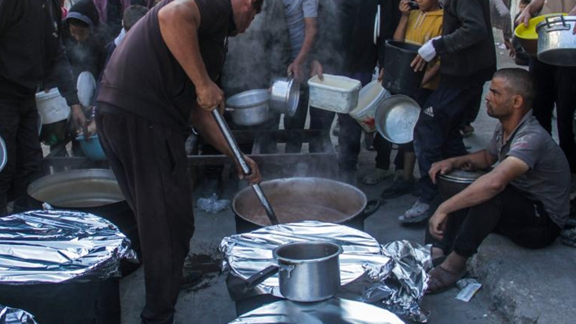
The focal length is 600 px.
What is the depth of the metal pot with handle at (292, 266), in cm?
206.8
